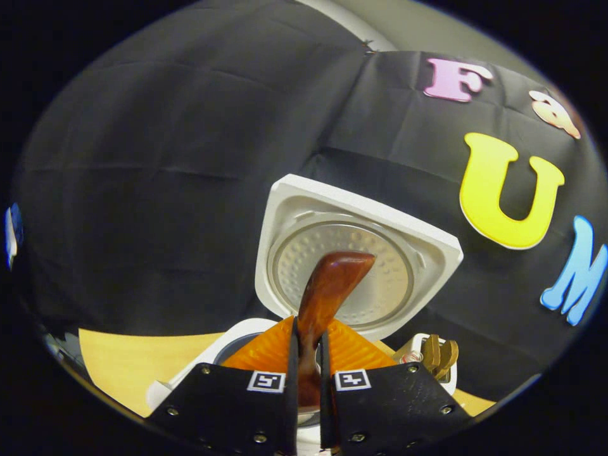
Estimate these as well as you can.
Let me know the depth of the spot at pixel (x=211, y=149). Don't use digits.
fifty-two centimetres
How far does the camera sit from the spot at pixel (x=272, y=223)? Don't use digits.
nineteen centimetres
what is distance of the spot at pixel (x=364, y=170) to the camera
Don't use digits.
fifty-seven centimetres
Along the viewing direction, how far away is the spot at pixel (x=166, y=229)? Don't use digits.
fifty-four centimetres
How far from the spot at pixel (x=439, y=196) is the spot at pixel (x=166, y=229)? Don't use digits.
seventy-eight centimetres
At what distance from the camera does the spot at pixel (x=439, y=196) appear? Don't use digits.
forty-three centimetres
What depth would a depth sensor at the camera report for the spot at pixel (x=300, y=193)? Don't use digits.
seventeen centimetres
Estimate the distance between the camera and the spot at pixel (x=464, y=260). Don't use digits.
thirty-seven centimetres
